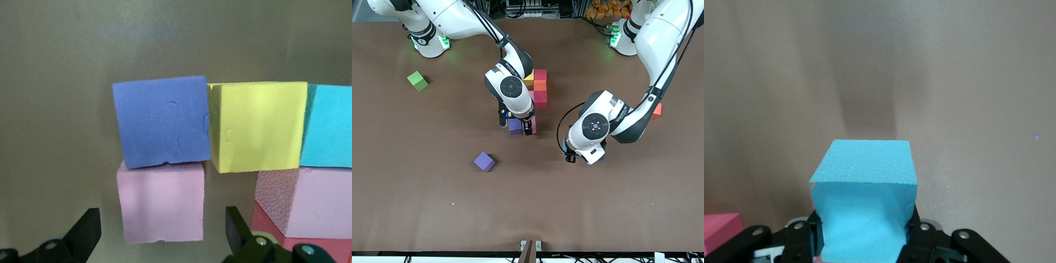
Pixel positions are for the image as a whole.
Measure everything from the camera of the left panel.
(1) Tell me how to nudge the arm so it's aiming right at the purple cube at pixel (160, 121). Answer in m. A rough figure will do. Tell me briefly.
Solution: Translate 0.00m left and 0.07m up.
(2) What about the pink cube at pixel (162, 201), within 0.038m of the jaw tips? Reply YES or NO.
Solution: YES.
(3) The yellow cube at pixel (257, 125), left or right of the fingertips, and how much (m)? A rough figure will do. Tell me briefly.
Solution: 0.06m right or so.
